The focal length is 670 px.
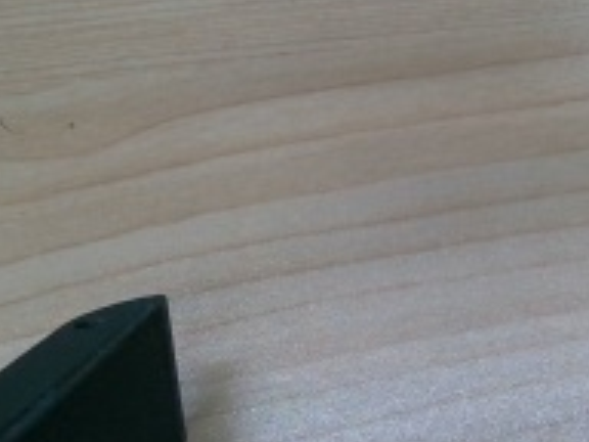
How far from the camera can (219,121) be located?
9.8 cm

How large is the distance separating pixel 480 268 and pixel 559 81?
33mm

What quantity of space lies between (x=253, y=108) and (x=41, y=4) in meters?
0.04

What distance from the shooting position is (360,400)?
2.90 inches

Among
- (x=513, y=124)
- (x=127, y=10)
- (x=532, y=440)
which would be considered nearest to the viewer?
(x=532, y=440)

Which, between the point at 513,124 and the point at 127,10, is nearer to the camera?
the point at 513,124

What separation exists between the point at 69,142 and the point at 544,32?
0.07 m

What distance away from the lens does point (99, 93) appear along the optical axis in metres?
0.10

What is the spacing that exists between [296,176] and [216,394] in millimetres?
31

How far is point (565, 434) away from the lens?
0.07 m

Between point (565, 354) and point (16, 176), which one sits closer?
point (565, 354)

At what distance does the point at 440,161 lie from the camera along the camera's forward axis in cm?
8.9

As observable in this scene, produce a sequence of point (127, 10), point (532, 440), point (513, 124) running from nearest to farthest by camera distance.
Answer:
point (532, 440) → point (513, 124) → point (127, 10)

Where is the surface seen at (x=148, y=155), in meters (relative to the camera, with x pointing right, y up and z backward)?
(-0.019, 0.009, -0.097)

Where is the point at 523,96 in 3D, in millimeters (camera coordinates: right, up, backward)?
(32, 18, -92)

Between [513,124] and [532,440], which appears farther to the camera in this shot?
[513,124]

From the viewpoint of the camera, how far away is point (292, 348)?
0.257 feet

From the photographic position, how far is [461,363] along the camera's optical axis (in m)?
0.07

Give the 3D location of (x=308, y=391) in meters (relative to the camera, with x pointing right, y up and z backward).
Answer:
(0.002, -0.019, -0.075)

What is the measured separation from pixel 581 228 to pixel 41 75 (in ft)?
0.26

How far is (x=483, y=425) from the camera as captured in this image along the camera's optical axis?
0.228 feet

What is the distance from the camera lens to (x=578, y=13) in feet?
0.32

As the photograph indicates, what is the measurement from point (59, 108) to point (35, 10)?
0.070 feet
